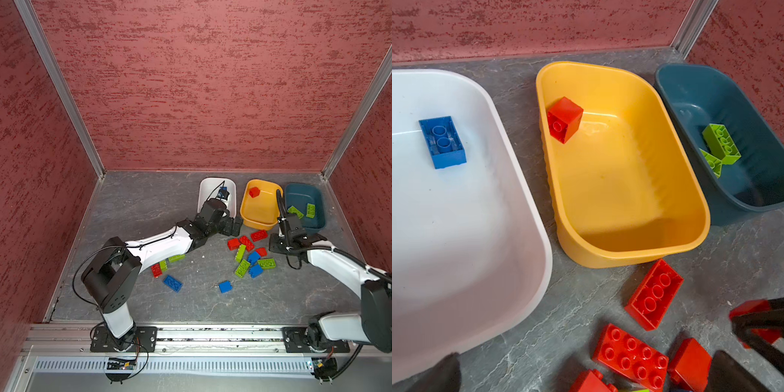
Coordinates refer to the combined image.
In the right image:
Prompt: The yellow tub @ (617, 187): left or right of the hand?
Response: Right.

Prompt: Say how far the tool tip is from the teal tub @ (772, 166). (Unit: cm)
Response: Approx. 41.8 centimetres.

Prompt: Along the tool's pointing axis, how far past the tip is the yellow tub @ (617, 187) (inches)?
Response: Approx. 9.9 inches.

